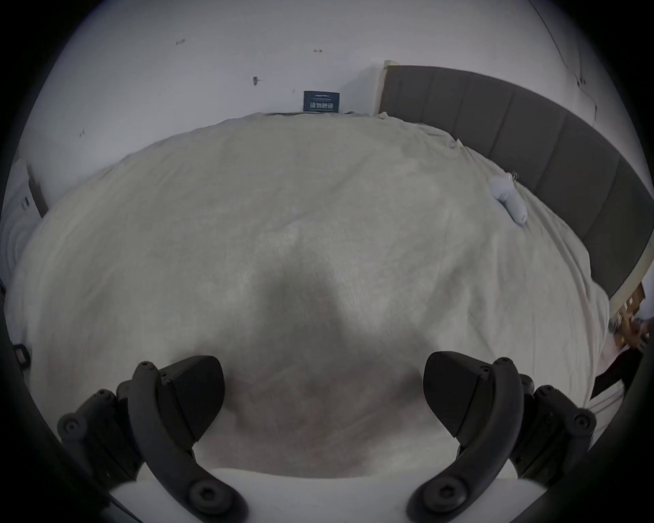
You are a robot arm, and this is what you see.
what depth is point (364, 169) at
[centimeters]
22 centimeters from the camera.

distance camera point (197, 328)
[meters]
Approximately 0.09 meters.

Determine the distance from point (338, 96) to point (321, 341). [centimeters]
Best guess: 105 centimeters.

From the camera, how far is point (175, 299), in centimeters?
Its depth is about 10 centimeters.

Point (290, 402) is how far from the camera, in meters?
Somewhere near 0.08 meters.

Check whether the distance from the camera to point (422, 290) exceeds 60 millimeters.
Yes

